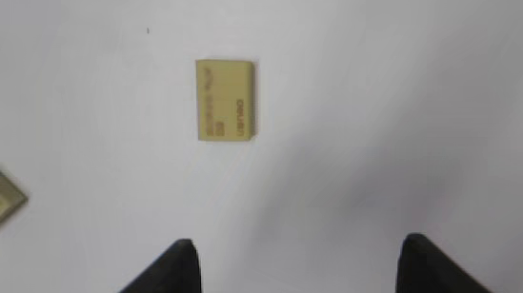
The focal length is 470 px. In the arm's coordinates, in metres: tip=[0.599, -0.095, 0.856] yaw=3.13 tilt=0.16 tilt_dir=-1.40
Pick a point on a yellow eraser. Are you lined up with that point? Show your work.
Yellow eraser: at (225, 82)
Where the gripper would land: (304, 180)
Offset right in the image ~ -0.030 m
Offset up in the image ~ 0.043 m
Image right, in the arm's axes = (cos(yaw), sin(yaw)) = (cos(3.13), sin(3.13)) = (-1.000, 0.012)
Image up, in the arm's axes = (-sin(yaw), cos(yaw)) = (-0.012, -1.000)
Move = offset right * image right + offset up * image up = -0.030 * (-1.000, 0.012) + 0.043 * (-0.012, -1.000) = (0.029, -0.043) m
New position = tip + move = (0.599, -0.095) + (0.029, -0.043) = (0.628, -0.138) m
Distance to move = sqrt(0.029**2 + (-0.043)**2) = 0.052 m
Lined up (within 0.02 m)? 0.052 >= 0.02, so no
